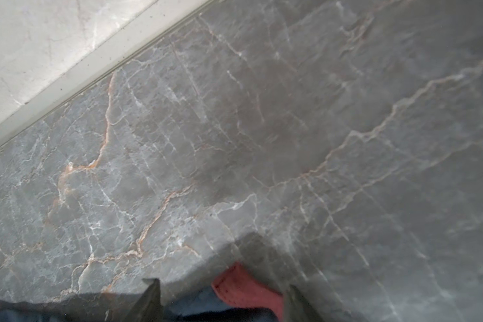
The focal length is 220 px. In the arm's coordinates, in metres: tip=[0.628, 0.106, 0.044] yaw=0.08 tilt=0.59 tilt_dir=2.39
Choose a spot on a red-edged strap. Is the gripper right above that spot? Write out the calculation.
Red-edged strap: at (240, 290)
Going straight down, the gripper lands at: (239, 268)
Offset right in the image ≈ 0.001 m
Offset up in the image ≈ -0.011 m
Image right, in the arm's axes = (cos(yaw), sin(yaw)) = (cos(0.08), sin(0.08)) = (0.997, 0.080)
Image up, in the arm's axes = (-sin(yaw), cos(yaw)) = (-0.080, 0.997)
Move = offset right · image right + offset up · image up = 0.001 · (0.997, 0.080) + (-0.011) · (-0.080, 0.997) = (0.002, -0.011) m
Goal = tip + move = (0.628, 0.106) + (0.002, -0.011) = (0.630, 0.095) m
Length of the move = √(0.002² + (-0.011)²) = 0.011 m
Lined up (within 0.02 m)? 0.011 < 0.02, so yes
